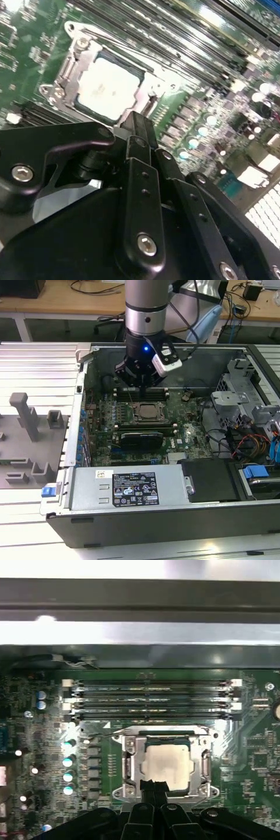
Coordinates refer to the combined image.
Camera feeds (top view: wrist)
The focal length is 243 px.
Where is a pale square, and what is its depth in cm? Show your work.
Pixel: (108, 89)
Edge pixels: (80, 77), (135, 100)
Apparent size = √((135 - 80)² + (100 - 77)²) = 60 px
Actual size ≈ 4.9 cm
Depth = focal length · actual size / apparent size = 243 · 4.9 / 60 = 19.8 cm
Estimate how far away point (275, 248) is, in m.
0.089
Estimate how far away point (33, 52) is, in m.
0.197
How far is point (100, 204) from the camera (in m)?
0.078
